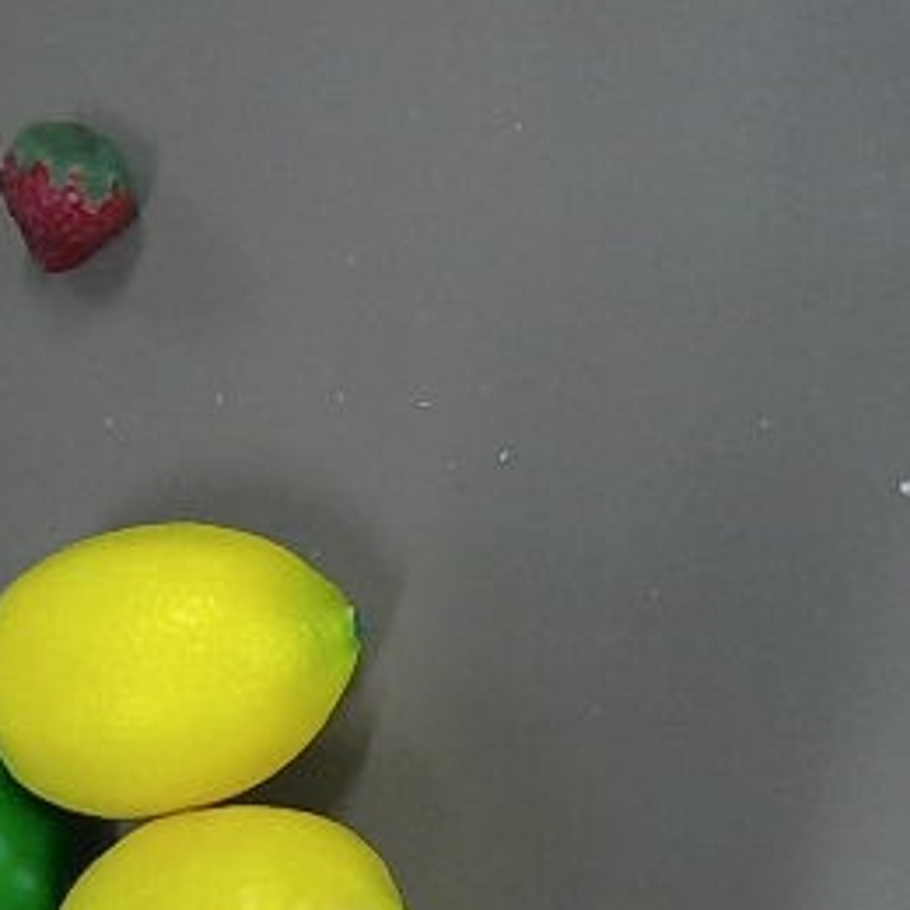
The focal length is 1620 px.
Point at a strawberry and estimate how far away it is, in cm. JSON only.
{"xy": [64, 183], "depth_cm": 39.6}
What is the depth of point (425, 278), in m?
0.404
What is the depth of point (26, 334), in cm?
42.7
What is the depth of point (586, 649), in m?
0.389
